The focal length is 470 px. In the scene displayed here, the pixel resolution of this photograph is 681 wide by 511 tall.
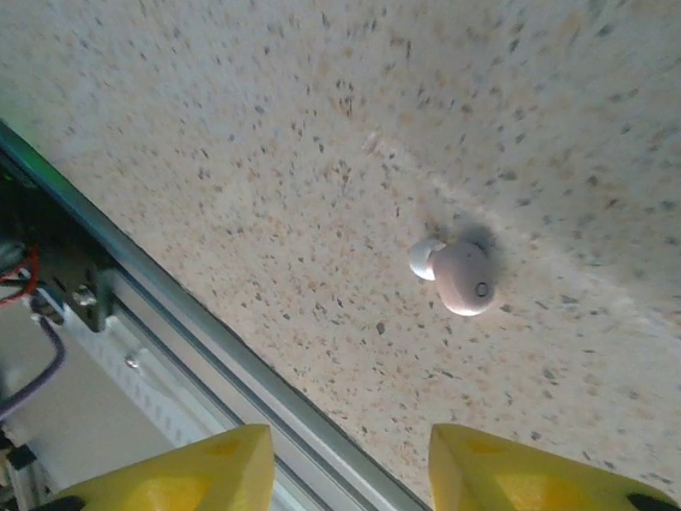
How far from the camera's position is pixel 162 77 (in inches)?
7.67

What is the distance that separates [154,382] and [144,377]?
0.01 metres

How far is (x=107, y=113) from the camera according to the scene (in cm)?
22.8

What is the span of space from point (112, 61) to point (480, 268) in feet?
0.61

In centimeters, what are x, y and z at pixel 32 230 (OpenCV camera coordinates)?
(-20.2, -1.6, 30.7)

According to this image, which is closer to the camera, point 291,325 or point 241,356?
point 291,325

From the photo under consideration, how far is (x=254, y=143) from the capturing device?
0.18 metres

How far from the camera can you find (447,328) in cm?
15.4

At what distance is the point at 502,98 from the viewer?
0.12 metres

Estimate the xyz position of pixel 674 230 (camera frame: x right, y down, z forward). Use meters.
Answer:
(0.077, -0.006, 0.107)

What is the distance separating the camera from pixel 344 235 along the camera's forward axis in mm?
166

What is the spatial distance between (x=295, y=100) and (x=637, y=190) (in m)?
0.10

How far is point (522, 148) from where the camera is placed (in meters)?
0.12

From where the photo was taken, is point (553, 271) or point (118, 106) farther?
point (118, 106)

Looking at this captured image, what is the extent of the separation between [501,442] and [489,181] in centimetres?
7.3

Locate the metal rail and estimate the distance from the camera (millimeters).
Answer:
[198,342], 259 millimeters

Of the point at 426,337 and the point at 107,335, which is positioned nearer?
the point at 426,337

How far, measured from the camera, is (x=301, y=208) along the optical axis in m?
0.17
